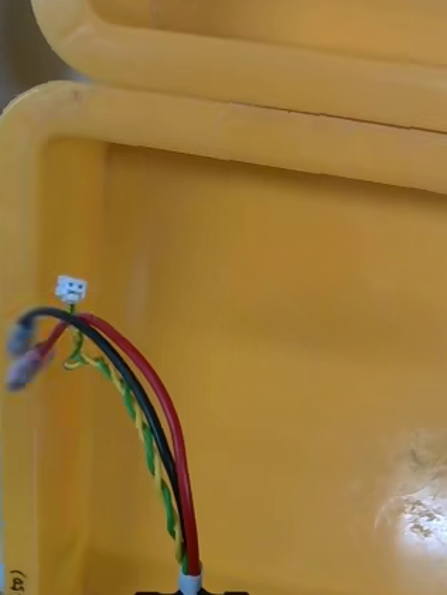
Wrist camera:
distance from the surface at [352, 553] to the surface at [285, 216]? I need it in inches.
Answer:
7.2
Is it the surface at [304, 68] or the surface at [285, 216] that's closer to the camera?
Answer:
surface at [304, 68]
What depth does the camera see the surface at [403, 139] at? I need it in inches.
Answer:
6.3
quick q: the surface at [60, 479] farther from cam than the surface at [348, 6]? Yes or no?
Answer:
Yes
